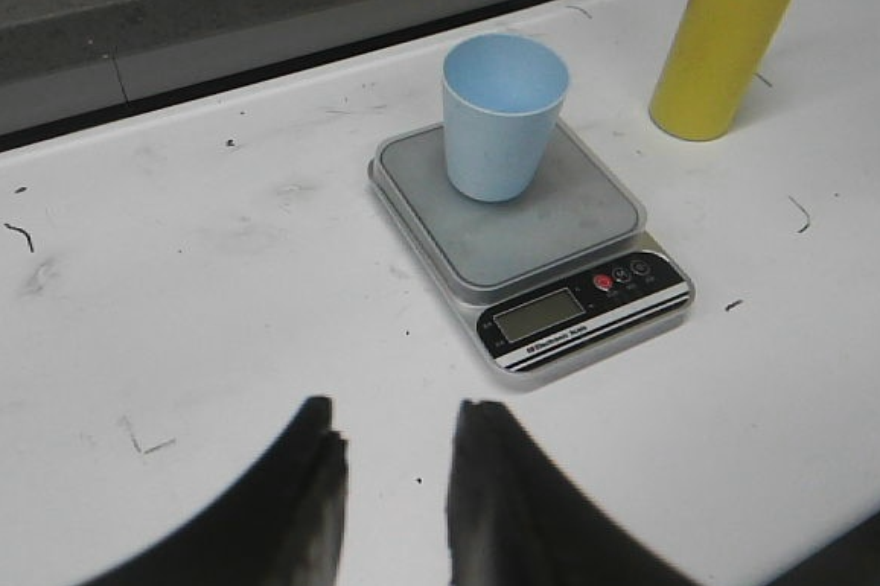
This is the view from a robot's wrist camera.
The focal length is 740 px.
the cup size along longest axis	101 mm.
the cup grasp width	66 mm.
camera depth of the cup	474 mm.
